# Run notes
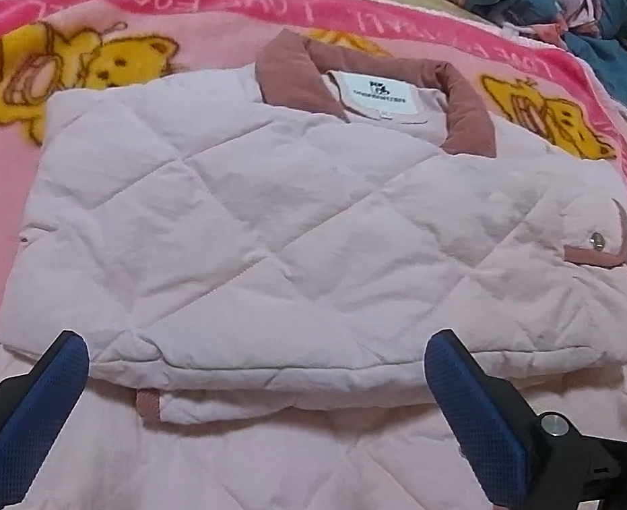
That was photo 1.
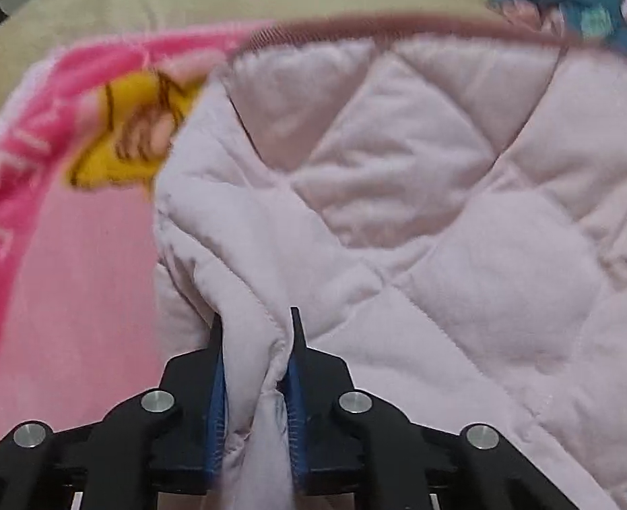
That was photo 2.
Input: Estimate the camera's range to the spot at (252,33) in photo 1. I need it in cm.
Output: Looking through the camera, the spot at (252,33) in photo 1 is about 42.3 cm away.
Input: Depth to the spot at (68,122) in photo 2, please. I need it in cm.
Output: The range from the camera to the spot at (68,122) in photo 2 is 31.0 cm.
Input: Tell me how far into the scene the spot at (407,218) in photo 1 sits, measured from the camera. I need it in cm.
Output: The photo places the spot at (407,218) in photo 1 at a depth of 22.6 cm.
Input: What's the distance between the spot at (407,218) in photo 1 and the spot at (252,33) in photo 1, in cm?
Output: From the spot at (407,218) in photo 1 to the spot at (252,33) in photo 1 it is 32.6 cm.
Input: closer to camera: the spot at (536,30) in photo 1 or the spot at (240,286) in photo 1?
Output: The spot at (536,30) in photo 1 and the spot at (240,286) in photo 1 differ in depth, and the closer of them is the spot at (240,286) in photo 1.
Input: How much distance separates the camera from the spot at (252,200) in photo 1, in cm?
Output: From where the picture was taken, the spot at (252,200) in photo 1 is about 21.5 cm away.
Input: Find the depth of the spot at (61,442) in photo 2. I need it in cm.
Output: The estimated depth of the spot at (61,442) in photo 2 from the camera is 6.4 cm.
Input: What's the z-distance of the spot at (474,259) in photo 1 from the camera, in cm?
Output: The spot at (474,259) in photo 1 is at a depth of 22.4 cm.
